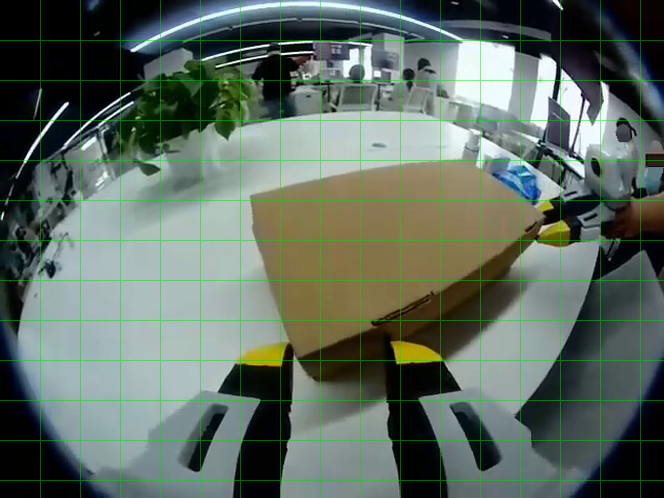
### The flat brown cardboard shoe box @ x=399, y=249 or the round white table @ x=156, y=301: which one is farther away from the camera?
Looks like the round white table.

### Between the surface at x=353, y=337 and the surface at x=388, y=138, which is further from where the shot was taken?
The surface at x=388, y=138 sits farther back.

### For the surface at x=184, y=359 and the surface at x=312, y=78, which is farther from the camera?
That's the surface at x=312, y=78.

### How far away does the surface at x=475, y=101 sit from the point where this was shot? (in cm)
Close to 352.4 centimetres.

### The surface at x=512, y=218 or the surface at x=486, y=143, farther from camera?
It would be the surface at x=486, y=143.

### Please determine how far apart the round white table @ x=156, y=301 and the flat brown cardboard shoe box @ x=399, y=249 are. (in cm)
My estimate is 28.9 centimetres.

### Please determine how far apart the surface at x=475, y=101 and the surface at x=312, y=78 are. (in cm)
Approximately 372.5 centimetres.

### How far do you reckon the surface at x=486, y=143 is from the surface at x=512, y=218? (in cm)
84.8 centimetres or so.

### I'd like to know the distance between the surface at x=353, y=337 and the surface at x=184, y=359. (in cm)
Around 18.5 centimetres.

